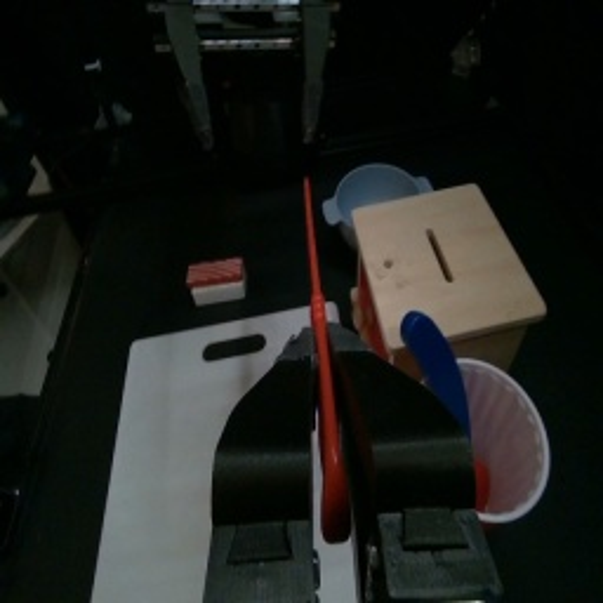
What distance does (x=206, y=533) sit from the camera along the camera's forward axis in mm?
347

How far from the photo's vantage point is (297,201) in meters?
0.580

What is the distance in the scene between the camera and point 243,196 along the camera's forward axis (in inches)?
23.27

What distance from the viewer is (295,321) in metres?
0.463
